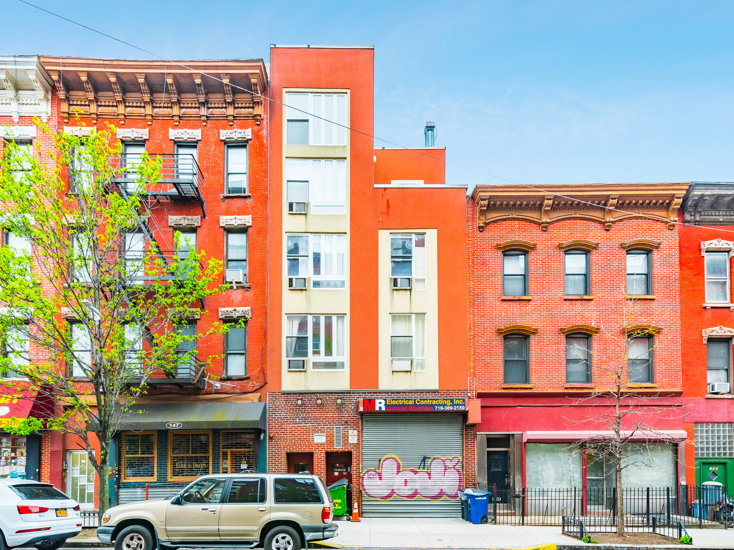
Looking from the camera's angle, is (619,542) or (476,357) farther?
(476,357)

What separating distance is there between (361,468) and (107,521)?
9628 mm

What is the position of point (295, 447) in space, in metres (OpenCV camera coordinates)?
(-2.35, 5.69, 21.56)

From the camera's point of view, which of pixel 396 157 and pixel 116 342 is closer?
pixel 116 342

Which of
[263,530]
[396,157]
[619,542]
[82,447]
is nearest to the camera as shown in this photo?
[263,530]

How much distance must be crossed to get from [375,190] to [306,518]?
12.2 meters

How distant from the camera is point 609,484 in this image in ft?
73.2

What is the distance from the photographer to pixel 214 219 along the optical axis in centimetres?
2262

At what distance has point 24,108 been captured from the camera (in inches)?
892

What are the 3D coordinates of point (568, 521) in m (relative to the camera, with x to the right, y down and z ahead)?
(5.68, 6.96, 18.49)

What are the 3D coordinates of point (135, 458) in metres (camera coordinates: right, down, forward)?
(-7.63, 6.07, 21.58)

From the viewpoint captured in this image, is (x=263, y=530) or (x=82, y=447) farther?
(x=82, y=447)

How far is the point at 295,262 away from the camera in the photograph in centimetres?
2257

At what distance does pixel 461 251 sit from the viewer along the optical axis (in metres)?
22.7

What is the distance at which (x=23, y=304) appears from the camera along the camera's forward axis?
666 inches

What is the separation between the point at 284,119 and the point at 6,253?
10231 millimetres

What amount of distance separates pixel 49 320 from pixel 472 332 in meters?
13.4

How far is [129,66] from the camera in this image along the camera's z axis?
73.1 feet

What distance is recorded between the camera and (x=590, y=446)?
868 inches

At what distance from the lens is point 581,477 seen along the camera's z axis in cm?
2221

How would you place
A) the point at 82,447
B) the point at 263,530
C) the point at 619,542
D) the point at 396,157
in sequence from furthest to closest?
the point at 396,157, the point at 82,447, the point at 619,542, the point at 263,530

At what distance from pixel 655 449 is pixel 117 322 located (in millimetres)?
17954

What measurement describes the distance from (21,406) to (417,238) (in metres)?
13.8
